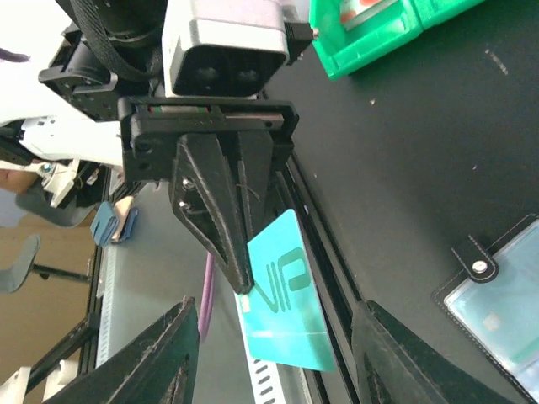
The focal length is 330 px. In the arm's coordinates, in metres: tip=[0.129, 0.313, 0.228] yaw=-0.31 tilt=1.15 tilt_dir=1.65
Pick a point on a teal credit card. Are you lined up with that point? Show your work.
Teal credit card: at (281, 310)
Going straight down, the gripper lands at: (311, 327)
Gap right in the image ≈ -0.019 m
Gap up in the image ≈ 0.009 m
Image right, in the arm's axes = (cos(yaw), sin(yaw)) = (cos(-0.31), sin(-0.31)) = (0.952, -0.305)
Image up, in the arm's axes = (-sin(yaw), cos(yaw)) = (0.305, 0.952)
Move = gap right × image right + gap up × image up = -0.019 × (0.952, -0.305) + 0.009 × (0.305, 0.952) = (-0.015, 0.014) m
Target = tip + move = (0.129, 0.313) + (-0.015, 0.014) = (0.114, 0.327) m
Length of the move = √((-0.015)² + 0.014²) = 0.021 m
Lined up (within 0.02 m)? 0.021 ≥ 0.02, so no
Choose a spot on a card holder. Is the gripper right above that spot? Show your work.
Card holder: at (493, 311)
Going straight down, the gripper lands at: (311, 327)
Gap right in the image ≈ 0.026 m
Gap up in the image ≈ 0.036 m
Image right, in the arm's axes = (cos(yaw), sin(yaw)) = (cos(-0.31), sin(-0.31)) = (0.952, -0.305)
Image up, in the arm's axes = (-sin(yaw), cos(yaw)) = (0.305, 0.952)
Move = gap right × image right + gap up × image up = 0.026 × (0.952, -0.305) + 0.036 × (0.305, 0.952) = (0.036, 0.026) m
Target = tip + move = (0.129, 0.313) + (0.036, 0.026) = (0.165, 0.339) m
Length of the move = √(0.036² + 0.026²) = 0.044 m
Lined up (within 0.02 m)? 0.044 ≥ 0.02, so no
